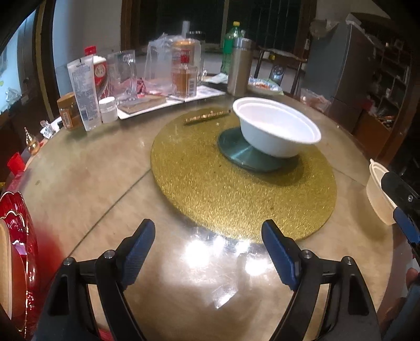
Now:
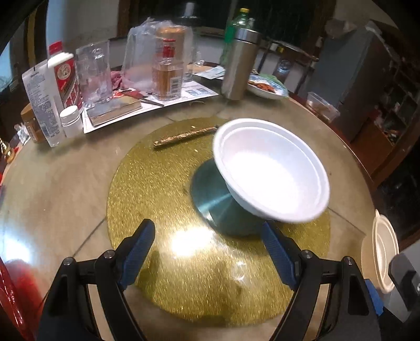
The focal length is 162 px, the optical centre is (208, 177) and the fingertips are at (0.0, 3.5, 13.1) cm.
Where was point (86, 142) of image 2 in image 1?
[120, 128]
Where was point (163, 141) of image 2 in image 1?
[191, 119]
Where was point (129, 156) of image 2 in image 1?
[164, 130]
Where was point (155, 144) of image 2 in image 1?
[185, 121]
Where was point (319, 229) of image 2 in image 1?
[325, 176]
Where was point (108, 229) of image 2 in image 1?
[155, 178]
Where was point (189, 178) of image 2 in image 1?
[216, 139]
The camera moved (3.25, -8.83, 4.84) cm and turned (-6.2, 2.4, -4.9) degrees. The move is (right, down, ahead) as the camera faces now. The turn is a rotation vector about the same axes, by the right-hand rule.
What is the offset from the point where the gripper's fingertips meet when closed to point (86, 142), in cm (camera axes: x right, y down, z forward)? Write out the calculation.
Same point in image 1: (120, 128)
Lens distortion: large, but it has little effect on this depth
With the camera's turn undone = (120, 128) rotated by (6.2, -2.4, 4.9) degrees = (113, 98)
Parallax in y = 98 - 142 = -44 px
Pixels from centre = 98 - 177 = -79 px
Depth = (focal length × move down - pixels from centre × move ahead) / parallax = (162 × (-8.83) - (-79) × 4.84) / (-44) = (-1430.46 - (-382.36)) / (-44) = -1048.1 / (-44) = 23.8 cm
Right of the camera ≈ -23.2 cm
Down from the camera ≈ -6.7 cm
From the fingertips = (right, down, depth) - fingertips = (-23.2, -6.7, 23.8) - (0.0, 3.5, 13.1) = (-23.2, -10.2, 10.7) cm
Is that point where the fingertips would close? no
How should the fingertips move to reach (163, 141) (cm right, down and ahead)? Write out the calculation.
Same point in image 1: (191, 119)
Lens distortion: small
With the camera's turn undone = (191, 119) rotated by (6.2, -2.4, 4.9) degrees = (189, 96)
Parallax in y = 96 - 141 = -45 px
Pixels from centre = 96 - 177 = -81 px
Depth = (focal length × move down - pixels from centre × move ahead) / parallax = (162 × (-8.83) - (-81) × 4.84) / (-45) = (-1430.46 - (-392.04)) / (-45) = -1038.42 / (-45) = 23.1 cm
Right of the camera ≈ -6.7 cm
Down from the camera ≈ -5.4 cm
From the fingertips = (right, down, depth) - fingertips = (-6.7, -5.4, 23.1) - (0.0, 3.5, 13.1) = (-6.7, -8.9, 10.0) cm
Is that point where the fingertips would close? no
